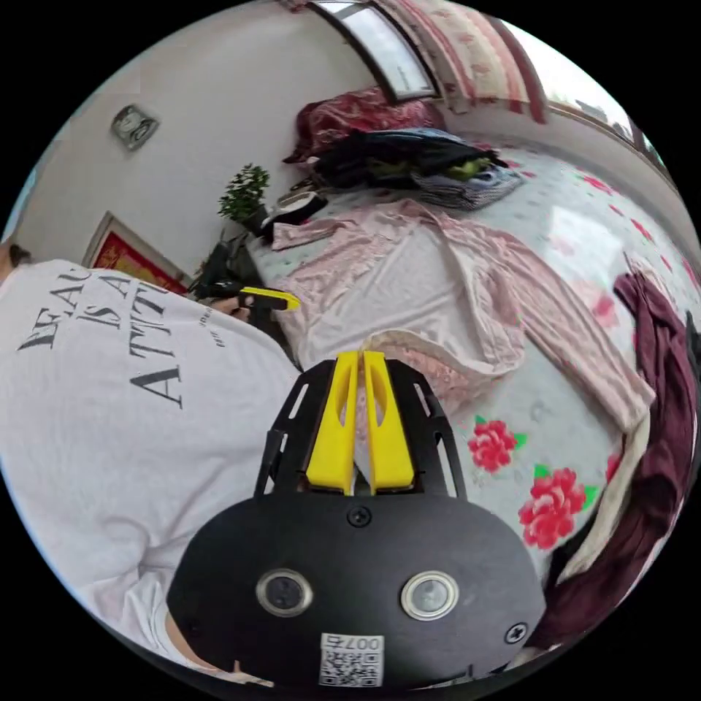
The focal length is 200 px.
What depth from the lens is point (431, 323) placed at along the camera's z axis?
1.167 feet

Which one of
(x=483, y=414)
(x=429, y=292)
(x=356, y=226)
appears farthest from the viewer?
(x=356, y=226)

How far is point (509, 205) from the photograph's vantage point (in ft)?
1.250

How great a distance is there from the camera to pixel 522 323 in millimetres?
268

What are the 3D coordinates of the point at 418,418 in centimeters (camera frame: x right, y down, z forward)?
(2.7, 2.4, 7.6)

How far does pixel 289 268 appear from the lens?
64.6cm

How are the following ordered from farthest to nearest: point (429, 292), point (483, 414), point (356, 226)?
point (356, 226)
point (429, 292)
point (483, 414)

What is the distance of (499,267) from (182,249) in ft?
5.615

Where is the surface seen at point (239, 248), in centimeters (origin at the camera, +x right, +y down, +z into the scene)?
(-75.3, -73.2, 115.1)

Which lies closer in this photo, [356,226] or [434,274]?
[434,274]

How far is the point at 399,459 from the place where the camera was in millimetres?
63

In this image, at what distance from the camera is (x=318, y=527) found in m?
0.041

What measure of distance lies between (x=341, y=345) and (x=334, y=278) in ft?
0.688

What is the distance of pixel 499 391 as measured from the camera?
247 millimetres

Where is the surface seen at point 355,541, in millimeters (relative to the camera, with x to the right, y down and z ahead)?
(1, 45, 38)

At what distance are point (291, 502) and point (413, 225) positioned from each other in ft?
2.068

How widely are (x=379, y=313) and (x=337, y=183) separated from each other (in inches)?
32.22

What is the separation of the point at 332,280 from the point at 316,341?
0.180 meters

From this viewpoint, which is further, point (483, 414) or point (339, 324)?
point (339, 324)

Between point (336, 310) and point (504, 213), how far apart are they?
53.6 cm

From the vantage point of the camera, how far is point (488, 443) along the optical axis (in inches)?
8.87

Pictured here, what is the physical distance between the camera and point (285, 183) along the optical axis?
1090 millimetres
